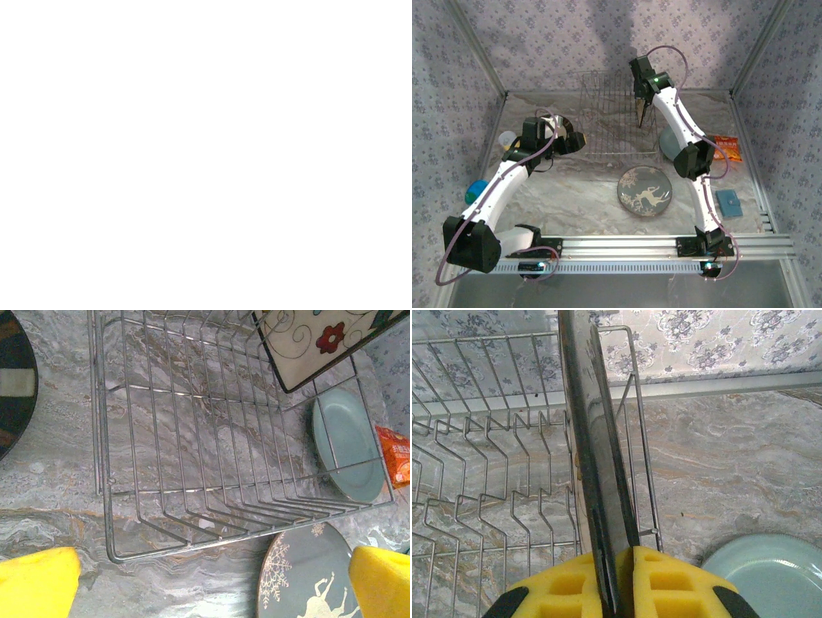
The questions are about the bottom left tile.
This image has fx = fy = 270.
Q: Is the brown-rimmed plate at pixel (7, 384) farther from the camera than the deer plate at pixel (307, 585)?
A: No.
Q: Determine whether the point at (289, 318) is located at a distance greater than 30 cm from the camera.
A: Yes.
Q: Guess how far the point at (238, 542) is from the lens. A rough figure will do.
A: The camera is 33 cm from the point at (238, 542).
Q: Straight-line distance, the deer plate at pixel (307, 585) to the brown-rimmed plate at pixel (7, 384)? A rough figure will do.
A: About 41 cm apart.
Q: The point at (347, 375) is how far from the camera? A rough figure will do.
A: About 60 cm from the camera.
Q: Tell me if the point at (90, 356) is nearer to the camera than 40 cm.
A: Yes.
